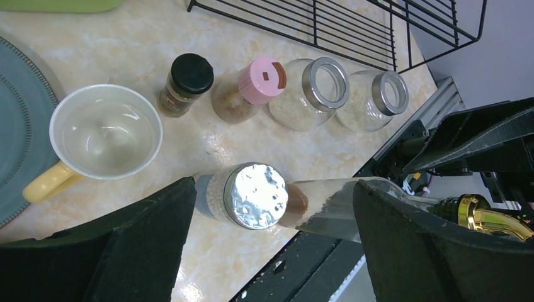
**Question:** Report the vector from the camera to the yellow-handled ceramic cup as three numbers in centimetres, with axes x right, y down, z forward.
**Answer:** (-18.8, -2.5, 30.8)

